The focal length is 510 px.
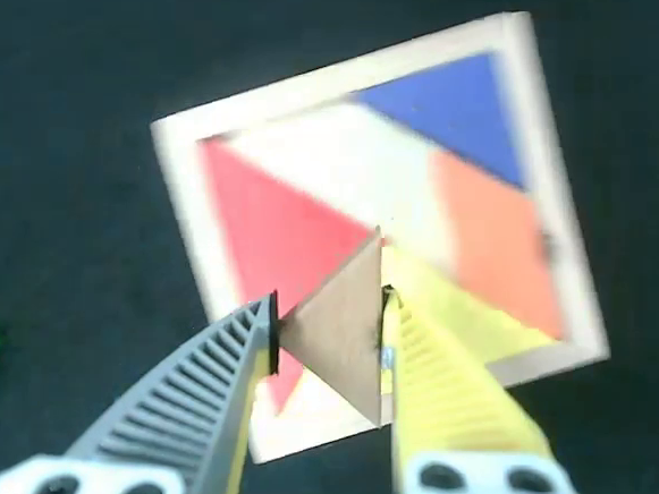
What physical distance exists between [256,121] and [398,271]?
0.230ft

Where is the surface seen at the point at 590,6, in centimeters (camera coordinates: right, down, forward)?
(8.8, -8.1, 17.5)

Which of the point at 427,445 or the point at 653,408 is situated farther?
the point at 653,408

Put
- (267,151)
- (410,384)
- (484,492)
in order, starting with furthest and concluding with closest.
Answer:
(267,151) → (410,384) → (484,492)

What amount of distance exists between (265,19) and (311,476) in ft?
0.52

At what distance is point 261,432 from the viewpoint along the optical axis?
0.597ft

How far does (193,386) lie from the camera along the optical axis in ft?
0.31

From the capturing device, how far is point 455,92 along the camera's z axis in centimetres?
17.3

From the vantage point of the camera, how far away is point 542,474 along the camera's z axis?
0.245ft

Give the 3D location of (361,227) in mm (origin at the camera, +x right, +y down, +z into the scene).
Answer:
(11, -7, 177)

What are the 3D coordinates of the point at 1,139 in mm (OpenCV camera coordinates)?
(-112, -37, 172)

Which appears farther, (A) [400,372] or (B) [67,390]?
(B) [67,390]

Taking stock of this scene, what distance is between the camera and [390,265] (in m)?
0.18

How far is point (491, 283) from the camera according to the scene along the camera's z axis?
18.2 centimetres

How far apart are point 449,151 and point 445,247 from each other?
0.03 metres

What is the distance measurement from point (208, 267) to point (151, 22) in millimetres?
85

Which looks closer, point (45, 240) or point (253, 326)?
point (253, 326)

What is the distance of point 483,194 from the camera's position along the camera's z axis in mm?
179

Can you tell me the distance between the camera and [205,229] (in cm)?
17.5

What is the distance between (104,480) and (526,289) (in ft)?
0.49

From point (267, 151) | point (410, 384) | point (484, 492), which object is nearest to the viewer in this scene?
point (484, 492)

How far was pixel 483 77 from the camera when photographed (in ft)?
0.57

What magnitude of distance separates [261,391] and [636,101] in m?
0.16
